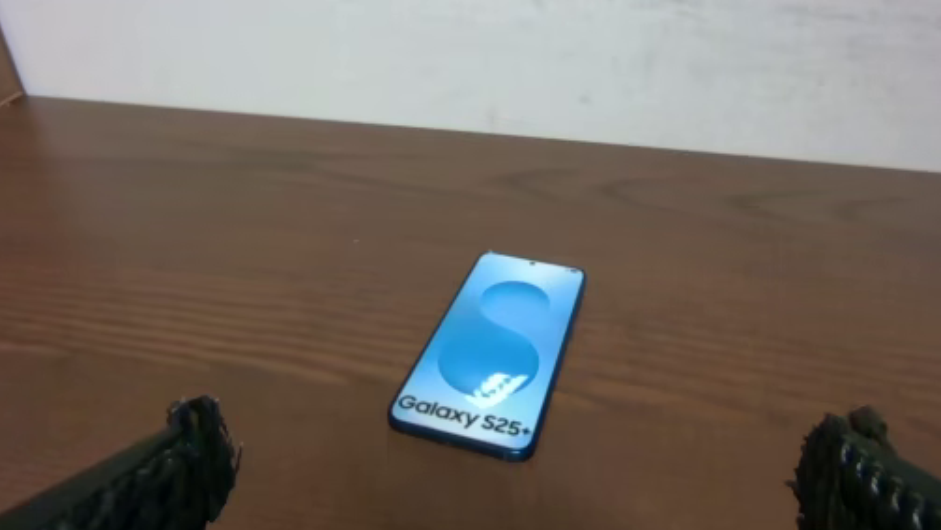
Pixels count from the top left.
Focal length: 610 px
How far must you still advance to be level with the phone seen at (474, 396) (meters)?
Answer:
Around 0.173 m to go.
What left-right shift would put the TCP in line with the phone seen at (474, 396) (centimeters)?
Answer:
Should be 2.0 cm left.
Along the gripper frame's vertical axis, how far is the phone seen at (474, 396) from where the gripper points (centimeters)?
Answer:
Shift 13.3 cm down.
